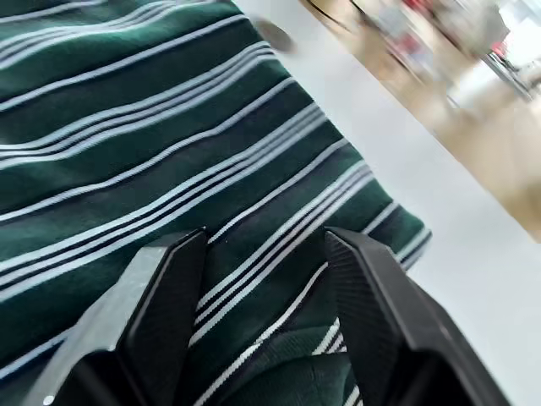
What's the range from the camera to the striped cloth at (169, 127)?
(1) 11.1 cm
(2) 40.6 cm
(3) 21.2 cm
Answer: (1) 11.1 cm
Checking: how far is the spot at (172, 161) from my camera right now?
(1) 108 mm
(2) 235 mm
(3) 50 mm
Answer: (1) 108 mm
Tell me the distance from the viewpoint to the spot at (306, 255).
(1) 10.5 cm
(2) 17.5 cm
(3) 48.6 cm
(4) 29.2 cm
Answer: (1) 10.5 cm
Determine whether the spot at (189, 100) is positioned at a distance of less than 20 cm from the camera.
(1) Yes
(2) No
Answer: (1) Yes
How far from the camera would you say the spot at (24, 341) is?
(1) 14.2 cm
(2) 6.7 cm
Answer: (2) 6.7 cm
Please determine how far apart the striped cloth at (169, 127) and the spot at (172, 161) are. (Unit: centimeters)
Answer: 1.6 cm
